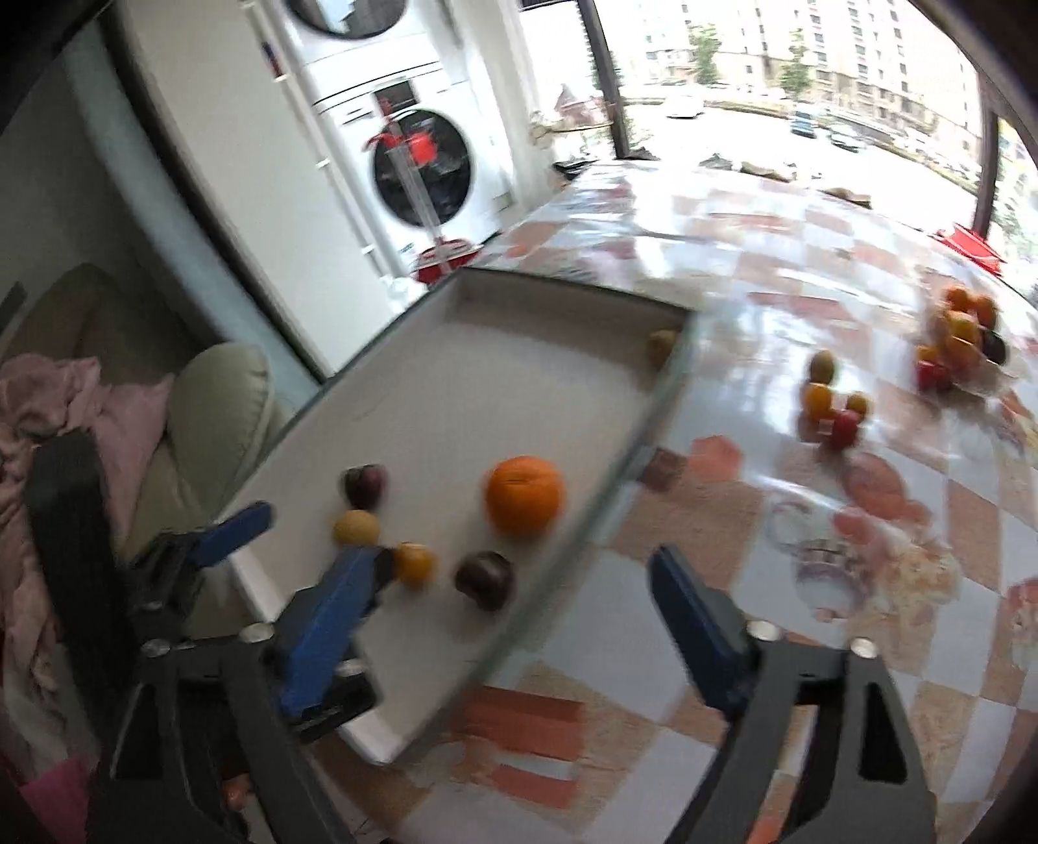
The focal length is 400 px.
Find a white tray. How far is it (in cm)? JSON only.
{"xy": [503, 364], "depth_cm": 28.1}
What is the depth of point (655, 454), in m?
0.211
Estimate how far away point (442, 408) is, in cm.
26.8
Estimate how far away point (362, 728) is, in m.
0.138
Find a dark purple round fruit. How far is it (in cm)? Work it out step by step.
Position in the image: (484, 575)
Edge pixels: (463, 558), (509, 597)
Span in the image = √((509 − 463)² + (597 − 558)²) = 60 px
Real span ≈ 2.7 cm
Distance = focal length × real span ÷ span in the image = 400 × 2.7 ÷ 60 = 18.0 cm
